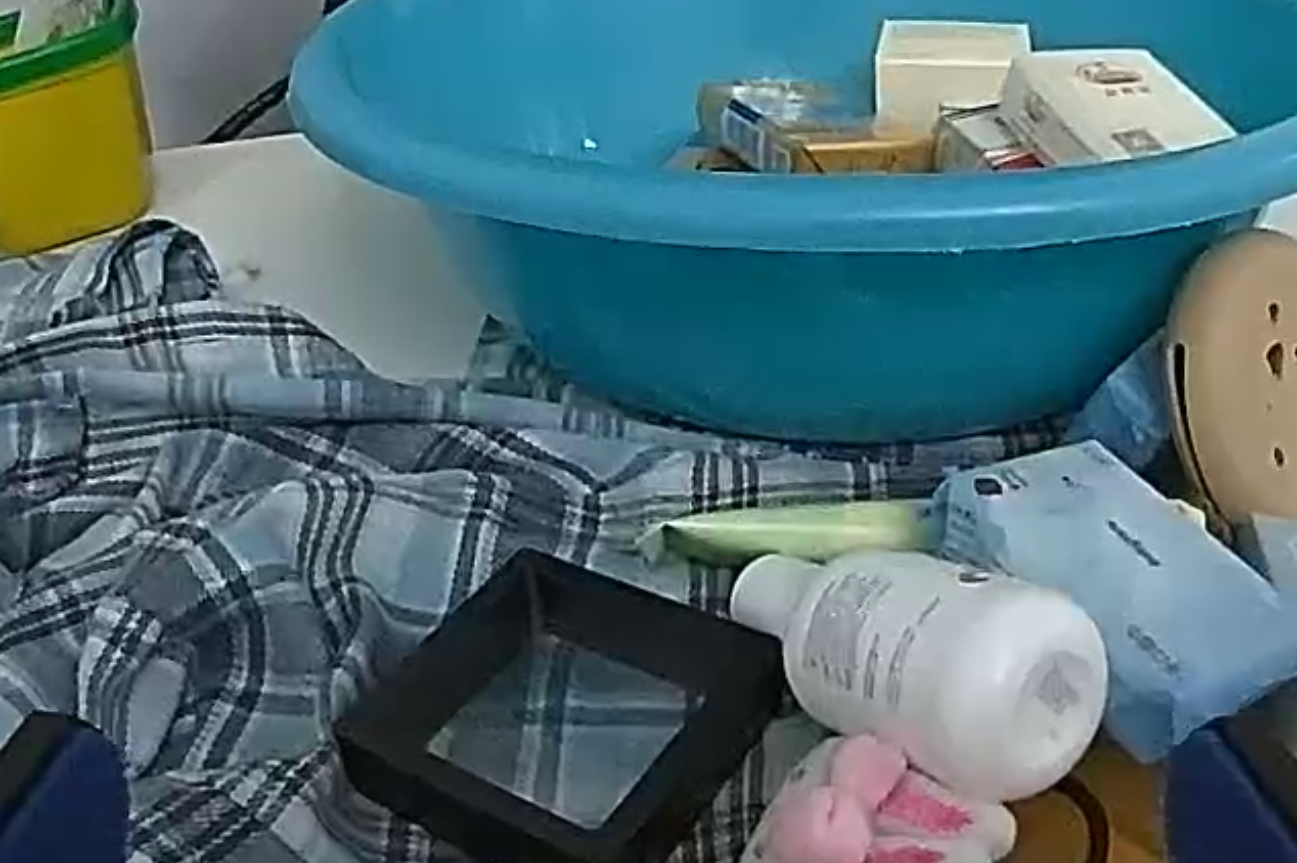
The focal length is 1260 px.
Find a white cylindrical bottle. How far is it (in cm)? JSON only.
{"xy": [972, 671], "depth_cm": 20.2}
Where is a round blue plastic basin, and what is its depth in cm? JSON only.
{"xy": [518, 80], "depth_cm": 46.6}
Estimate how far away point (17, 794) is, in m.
0.088
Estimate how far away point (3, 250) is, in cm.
48.9
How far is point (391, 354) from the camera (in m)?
0.409
